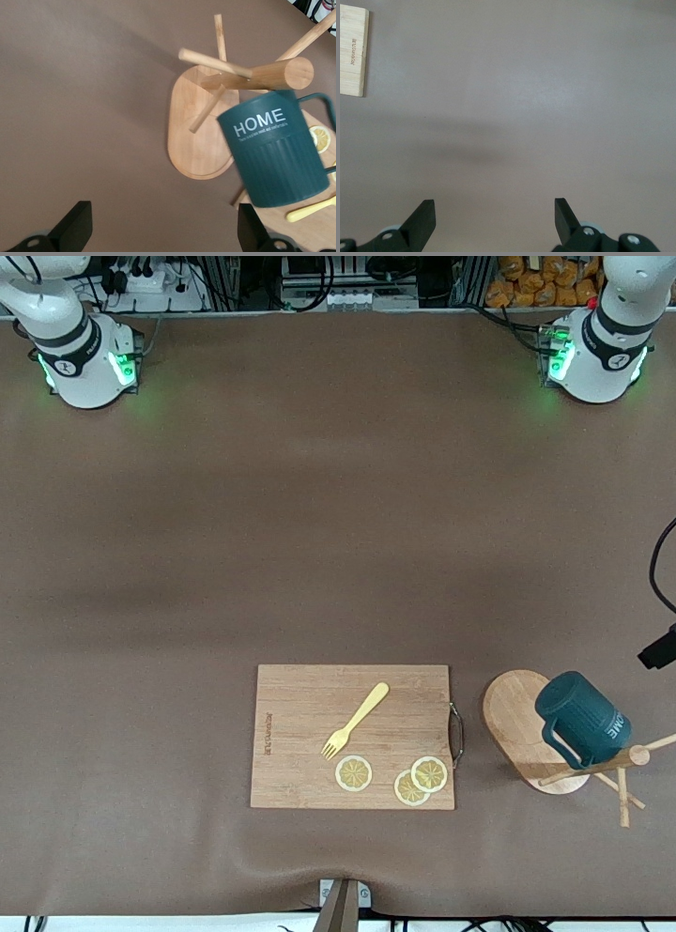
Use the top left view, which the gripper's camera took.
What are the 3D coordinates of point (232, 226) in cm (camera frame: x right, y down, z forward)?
(13.7, 21.1, 51.8)

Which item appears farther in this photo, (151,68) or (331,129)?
(331,129)

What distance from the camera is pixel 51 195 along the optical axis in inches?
18.62

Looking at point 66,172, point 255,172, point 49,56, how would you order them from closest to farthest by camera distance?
point 255,172, point 49,56, point 66,172

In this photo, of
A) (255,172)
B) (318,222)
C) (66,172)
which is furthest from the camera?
(318,222)

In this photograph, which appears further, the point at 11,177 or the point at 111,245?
the point at 111,245

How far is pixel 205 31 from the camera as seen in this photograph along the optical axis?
458 mm

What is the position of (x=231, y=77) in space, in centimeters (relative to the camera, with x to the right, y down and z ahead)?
(7.7, -5.8, 29.6)

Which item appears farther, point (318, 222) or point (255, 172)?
point (318, 222)

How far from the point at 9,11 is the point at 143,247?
49.3 cm

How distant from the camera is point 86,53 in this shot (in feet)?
1.458

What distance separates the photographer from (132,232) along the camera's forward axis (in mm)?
498

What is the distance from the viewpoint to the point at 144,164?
1.581 feet

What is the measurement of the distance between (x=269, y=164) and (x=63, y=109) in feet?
1.214

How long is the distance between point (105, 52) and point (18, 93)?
16.6 centimetres

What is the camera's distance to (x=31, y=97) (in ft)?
1.464

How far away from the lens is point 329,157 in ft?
1.638

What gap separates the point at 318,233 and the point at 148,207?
0.375 meters

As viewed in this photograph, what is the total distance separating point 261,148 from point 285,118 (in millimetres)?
34

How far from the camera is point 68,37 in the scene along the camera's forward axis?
0.438 meters

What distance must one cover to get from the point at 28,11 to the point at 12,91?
5.47 inches

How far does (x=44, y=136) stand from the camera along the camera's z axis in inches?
18.01

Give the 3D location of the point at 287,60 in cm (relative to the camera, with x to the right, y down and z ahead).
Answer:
(9.7, -5.3, 19.6)
